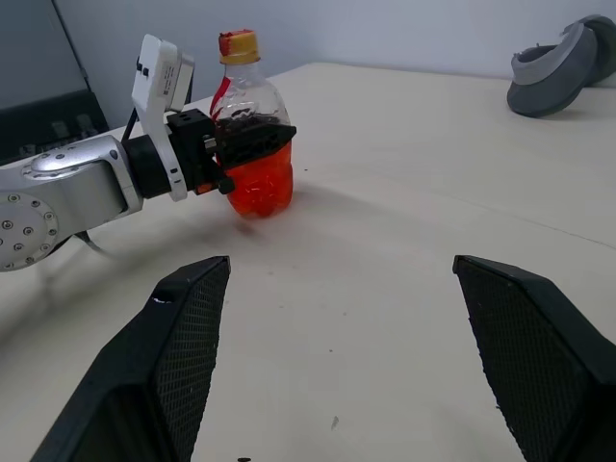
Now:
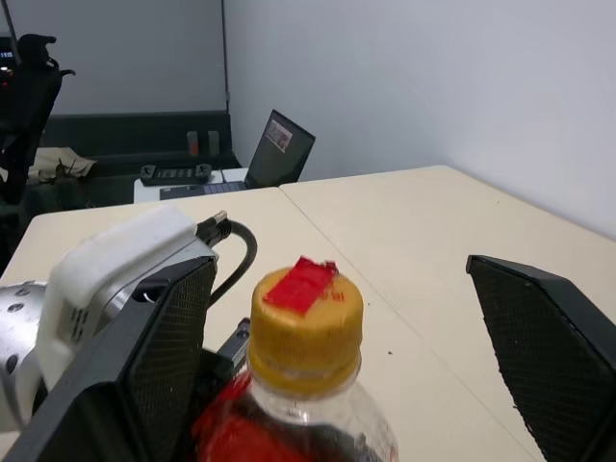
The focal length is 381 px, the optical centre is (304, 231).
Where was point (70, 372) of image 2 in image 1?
on the gripper
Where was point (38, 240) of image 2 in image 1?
out of view
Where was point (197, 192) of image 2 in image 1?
hidden
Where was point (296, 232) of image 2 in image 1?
hidden
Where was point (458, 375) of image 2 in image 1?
[360, 171]
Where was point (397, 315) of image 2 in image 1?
[305, 156]
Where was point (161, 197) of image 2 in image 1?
hidden
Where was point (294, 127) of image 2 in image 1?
hidden
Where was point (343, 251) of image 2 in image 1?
hidden
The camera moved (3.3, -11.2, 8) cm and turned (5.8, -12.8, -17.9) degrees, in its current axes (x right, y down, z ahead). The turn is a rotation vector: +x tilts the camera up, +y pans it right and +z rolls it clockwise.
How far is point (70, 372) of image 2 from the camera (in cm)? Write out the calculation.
In image 1: it moves with the camera, so can't triangulate
Depth by eye ≈ 5.8 cm
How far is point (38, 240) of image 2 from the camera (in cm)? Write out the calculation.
In image 1: out of view, so can't triangulate
Depth by eye ≈ 51.1 cm
